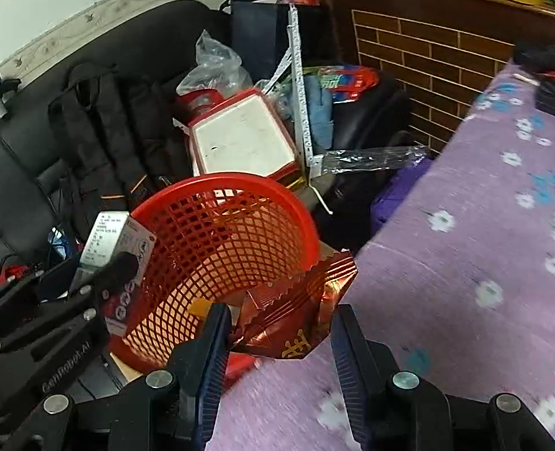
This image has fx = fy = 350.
Depth reading at the point at (527,10), in centimeters?

50.7 centimeters

How far into the scene is the point at (206,169), counting from the camera, in centimeters?

81.9 centimeters

How far away does the point at (157,210) sit from the point where this was shot, in centimeters?

34.9 centimeters

I'd like to know the distance between the point at (157,210) and the point at (120,48). In centimeters, please.

90.3 centimeters

